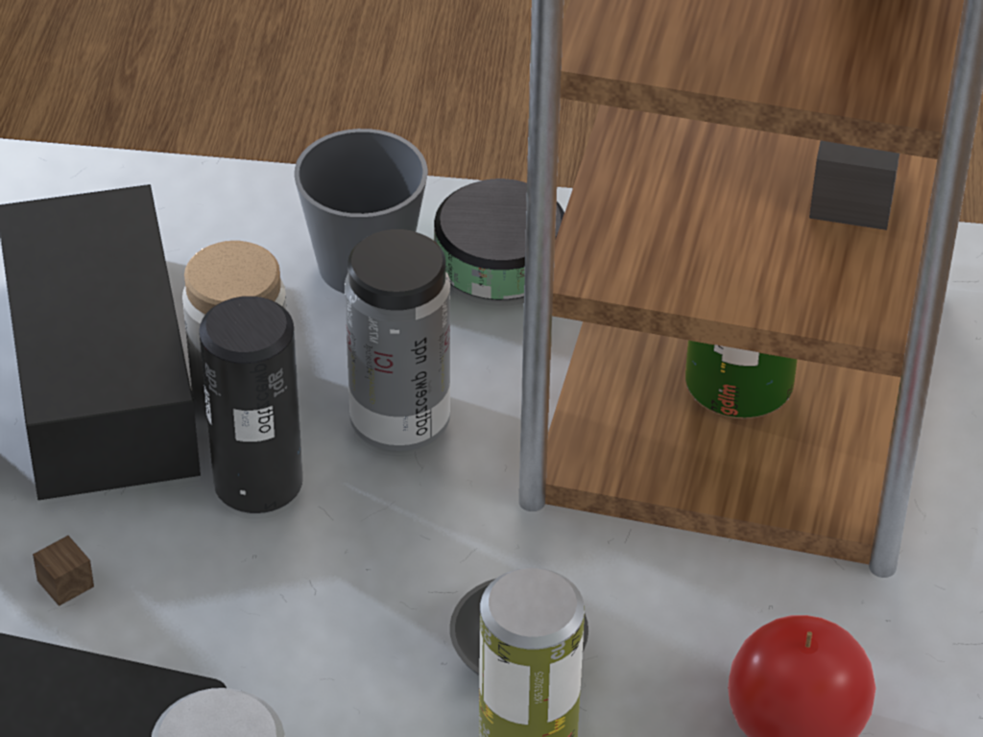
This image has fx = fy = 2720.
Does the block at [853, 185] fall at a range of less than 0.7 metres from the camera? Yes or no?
No
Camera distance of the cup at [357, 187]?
About 1.74 metres
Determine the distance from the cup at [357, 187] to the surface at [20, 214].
About 0.22 metres
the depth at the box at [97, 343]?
About 1.60 metres
